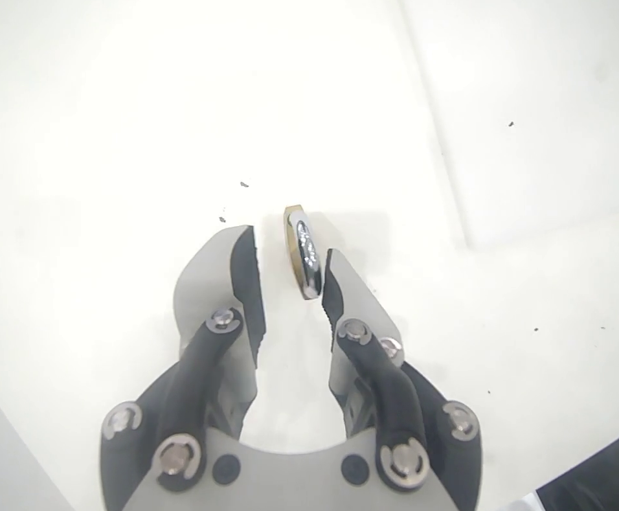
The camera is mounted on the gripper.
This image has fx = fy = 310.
[request] Guess how far the spot at column 519, row 470 is from the lens. (in cm)
[reply] 17.7 cm
[request] Please verify whether the lens is less than 10 cm from the spot at column 39, row 367.
[reply] no
[request] How far does the camera sit from the spot at column 427, row 141 (cm)?
[reply] 16.4 cm
[request] Check: the spot at column 460, row 254 nearer than 40 cm to camera?
[reply] yes
